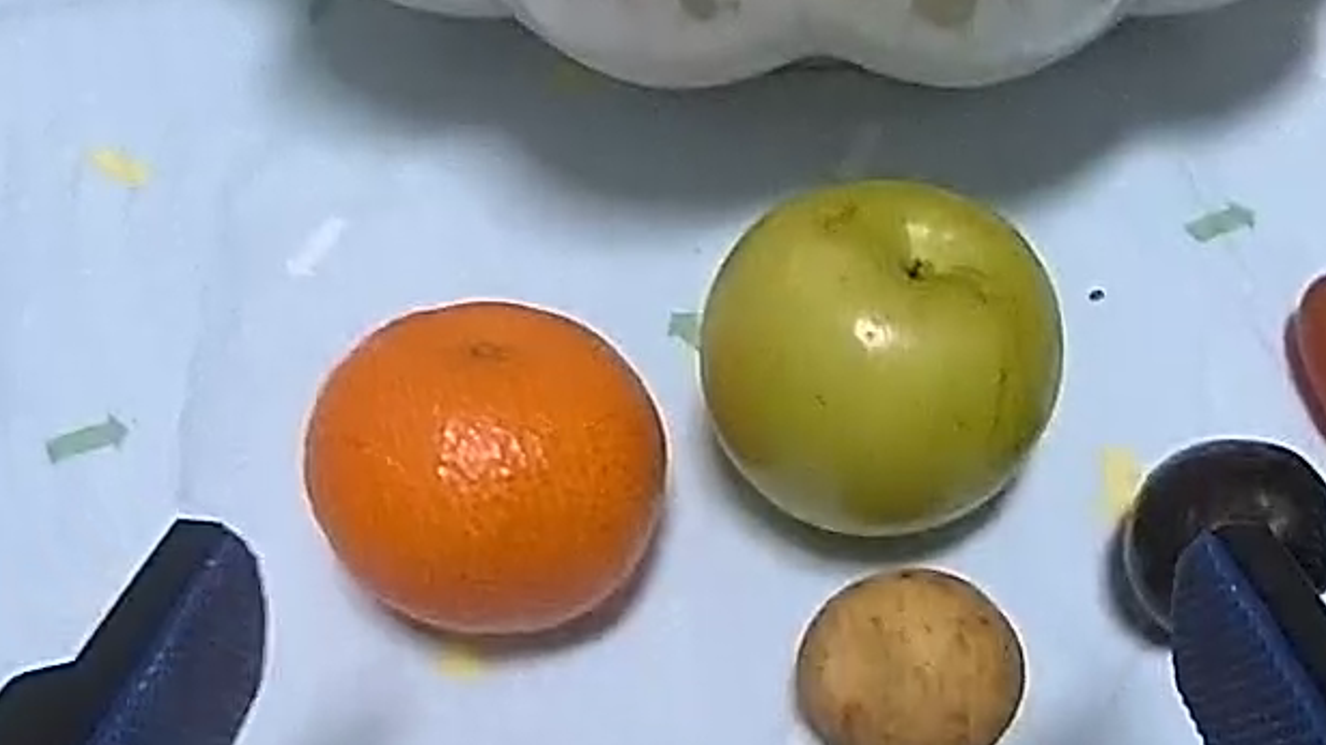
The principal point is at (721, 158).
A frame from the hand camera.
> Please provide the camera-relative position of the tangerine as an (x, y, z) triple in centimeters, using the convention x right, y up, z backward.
(-2.7, -3.4, -15.1)
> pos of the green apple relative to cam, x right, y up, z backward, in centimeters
(1.9, -2.1, -15.5)
